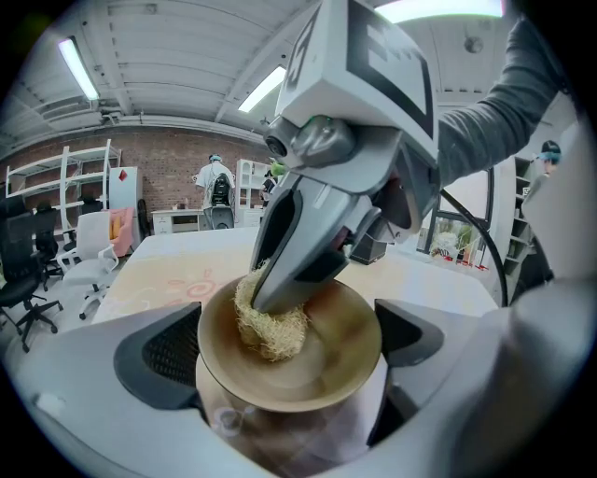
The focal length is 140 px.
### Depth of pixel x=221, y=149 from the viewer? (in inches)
Approximately 111.2 inches.

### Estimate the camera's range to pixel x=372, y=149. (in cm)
Approximately 9.4 centimetres.

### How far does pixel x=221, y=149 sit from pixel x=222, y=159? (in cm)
Approximately 23.2 centimetres.

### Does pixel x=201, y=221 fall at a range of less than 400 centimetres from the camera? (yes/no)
Yes.

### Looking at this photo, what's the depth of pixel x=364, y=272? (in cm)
Approximately 26.1 centimetres.

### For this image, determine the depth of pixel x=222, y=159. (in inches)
Approximately 114.5 inches.

